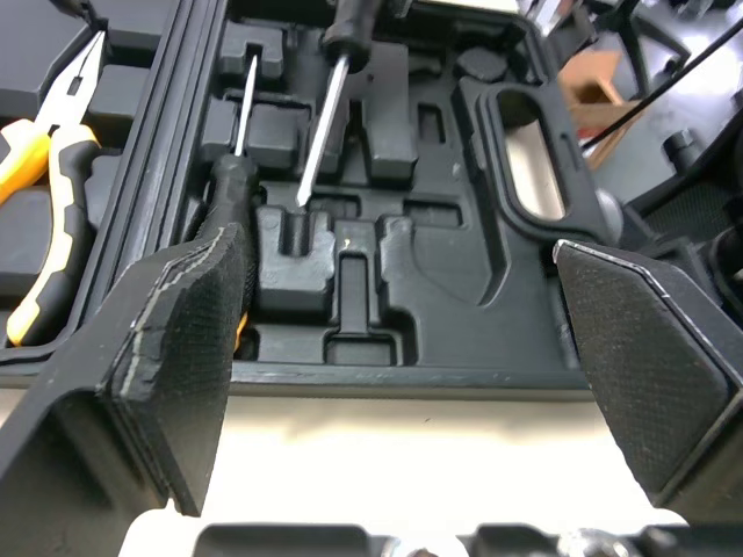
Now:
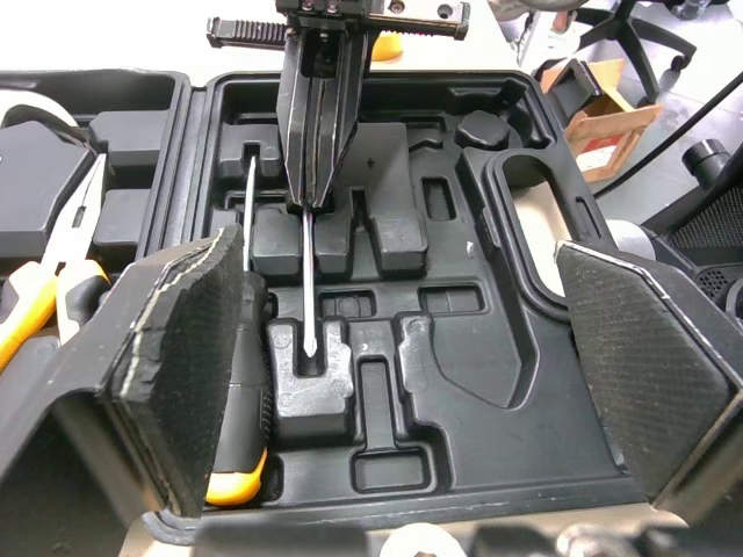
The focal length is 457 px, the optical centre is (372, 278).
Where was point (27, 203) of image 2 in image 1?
[20, 65]
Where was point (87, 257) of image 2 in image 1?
[81, 122]
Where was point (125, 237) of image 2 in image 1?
[122, 110]
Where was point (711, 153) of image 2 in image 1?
[687, 144]
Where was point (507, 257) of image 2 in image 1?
[490, 178]
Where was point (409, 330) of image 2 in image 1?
[391, 228]
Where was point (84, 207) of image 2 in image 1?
[80, 77]
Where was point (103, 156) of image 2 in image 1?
[102, 33]
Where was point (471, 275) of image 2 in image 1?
[455, 194]
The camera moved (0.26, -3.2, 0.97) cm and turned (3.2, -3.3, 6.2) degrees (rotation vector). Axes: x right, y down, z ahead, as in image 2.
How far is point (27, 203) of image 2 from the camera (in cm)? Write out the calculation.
Match in image 1: (20, 65)
Lens distortion: small
Without the rotation = (20, 65) rotated by (-3.2, 3.3, -6.2) degrees = (49, 138)
Disparity in y = 138 − 203 = -65 px
Pixels from centre = 138 − 278 = -140 px
Depth = (focal length × move down − pixels from centre × move ahead) ÷ disparity = (457 × (-3.2) − (-140) × 0.97) ÷ (-65) = (-1462.4 − (-135.8)) ÷ (-65) = -1326.6 ÷ (-65) = 20.4 cm
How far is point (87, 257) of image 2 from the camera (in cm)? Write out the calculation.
Match in image 1: (81, 122)
Lens distortion: small
Without the rotation = (81, 122) rotated by (-3.2, 3.3, -6.2) degrees = (108, 184)
Disparity in y = 184 − 257 = -73 px
Pixels from centre = 184 − 278 = -94 px
Depth = (focal length × move down − pixels from centre × move ahead) ÷ disparity = (457 × (-3.2) − (-94) × 0.97) ÷ (-73) = (-1462.4 − (-91.18)) ÷ (-73) = -1371.22 ÷ (-73) = 18.8 cm
